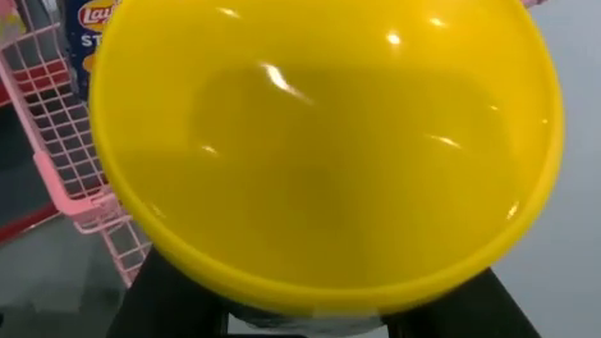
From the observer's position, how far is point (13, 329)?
909 mm

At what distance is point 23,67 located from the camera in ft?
2.10

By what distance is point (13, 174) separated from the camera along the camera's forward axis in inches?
36.02

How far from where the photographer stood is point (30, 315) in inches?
36.42

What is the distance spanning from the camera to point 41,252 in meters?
0.96

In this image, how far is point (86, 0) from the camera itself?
399mm

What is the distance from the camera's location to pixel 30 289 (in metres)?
0.94

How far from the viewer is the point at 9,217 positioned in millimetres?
891
